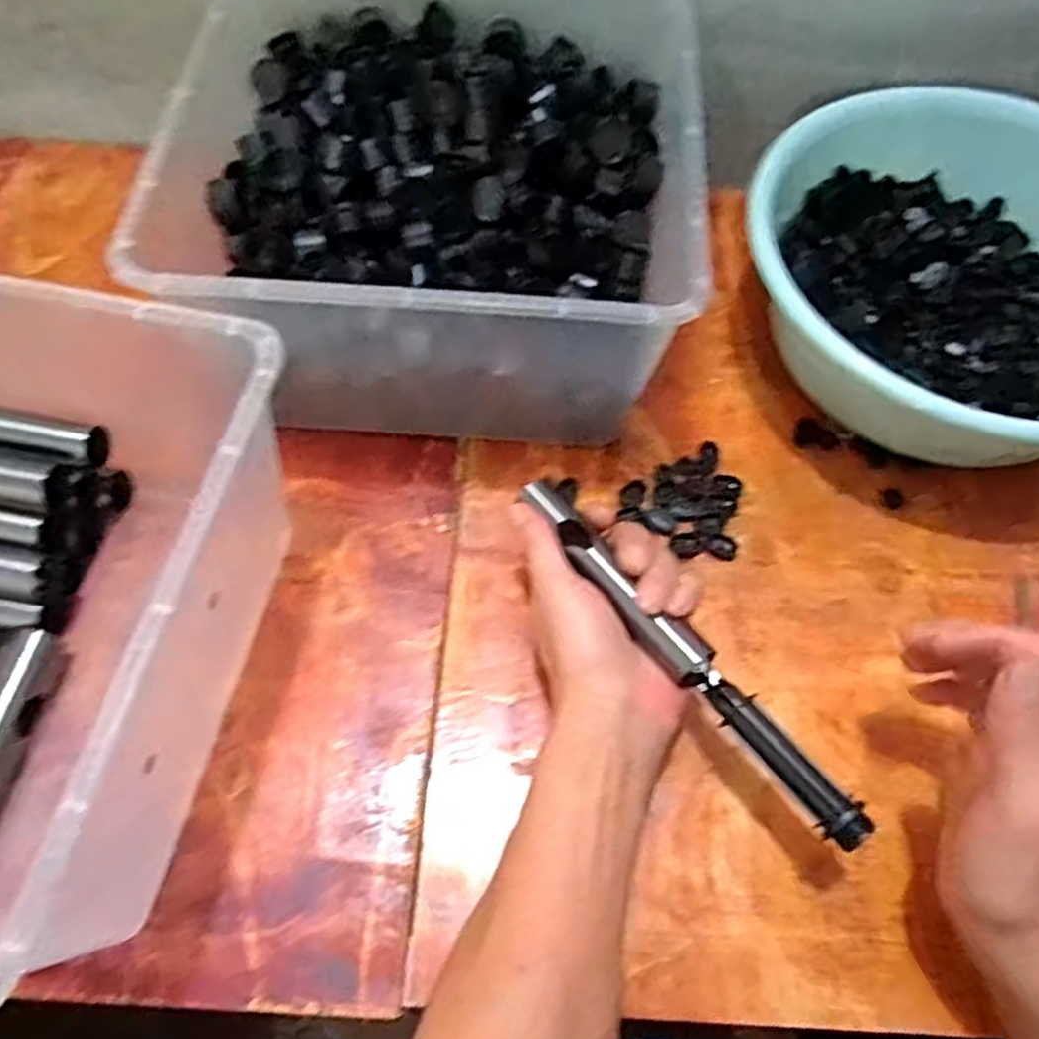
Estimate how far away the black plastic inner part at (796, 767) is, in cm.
36.1
